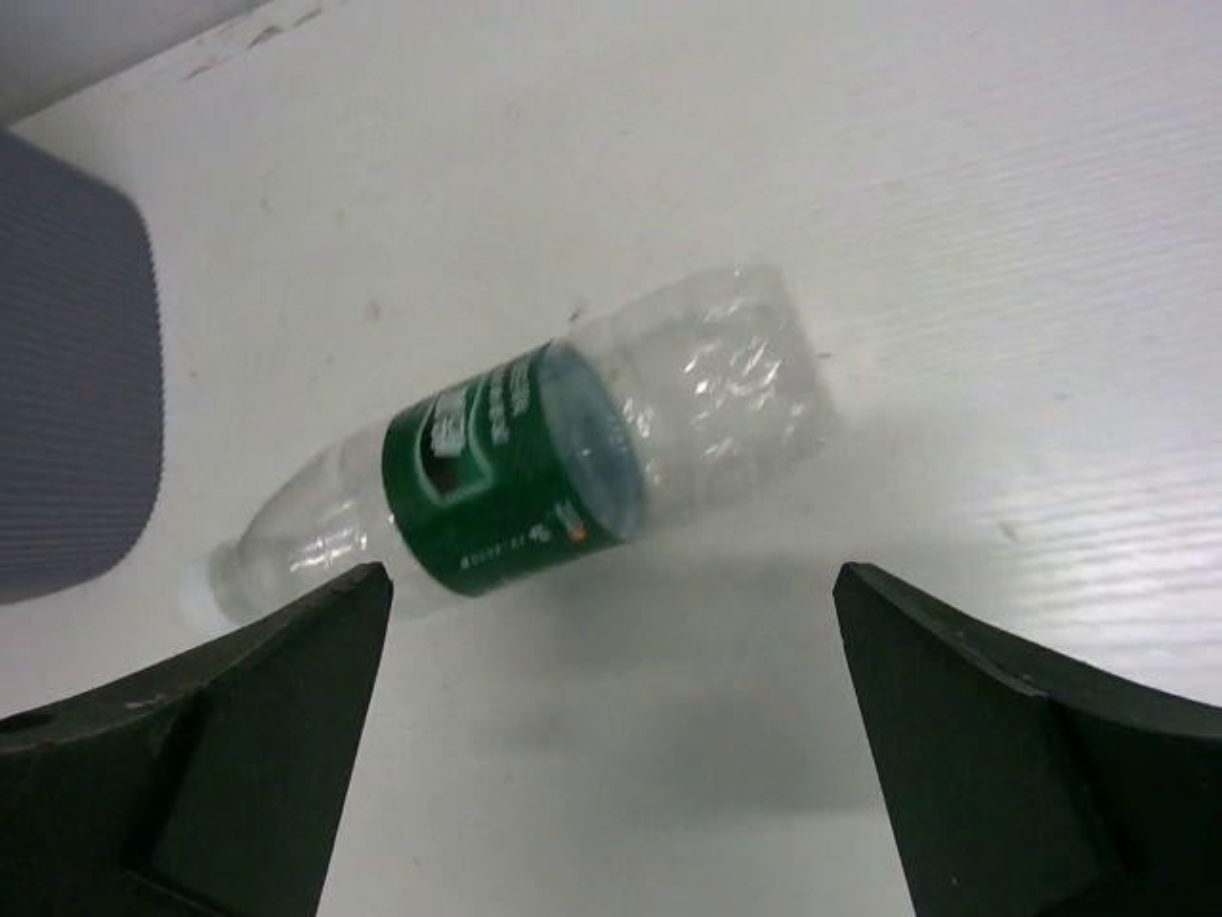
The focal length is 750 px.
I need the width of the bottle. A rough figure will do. Around 57 mm.
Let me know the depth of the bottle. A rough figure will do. Around 242 mm.
